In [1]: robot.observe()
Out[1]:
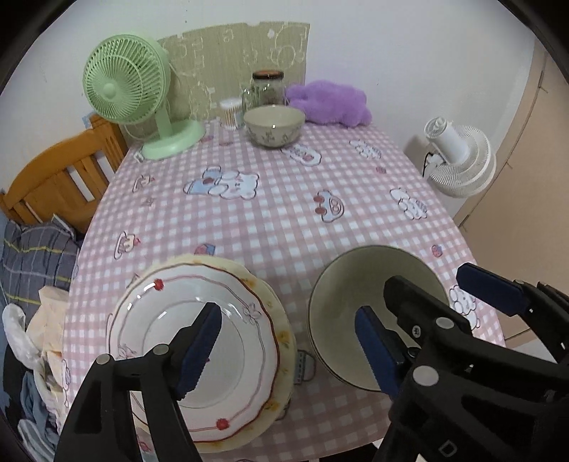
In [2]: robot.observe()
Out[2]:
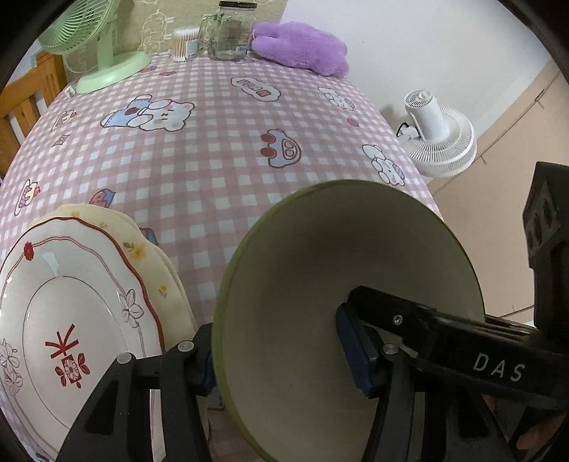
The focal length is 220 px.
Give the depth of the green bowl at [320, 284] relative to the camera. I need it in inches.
4.5

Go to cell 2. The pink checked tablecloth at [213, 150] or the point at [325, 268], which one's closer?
point at [325, 268]

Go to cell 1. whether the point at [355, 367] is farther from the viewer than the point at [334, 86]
no

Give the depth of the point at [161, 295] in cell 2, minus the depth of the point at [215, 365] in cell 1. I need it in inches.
-3.2

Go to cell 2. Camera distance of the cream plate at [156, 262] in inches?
4.3

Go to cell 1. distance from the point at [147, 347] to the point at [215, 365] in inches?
3.2

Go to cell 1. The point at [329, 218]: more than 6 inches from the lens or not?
yes

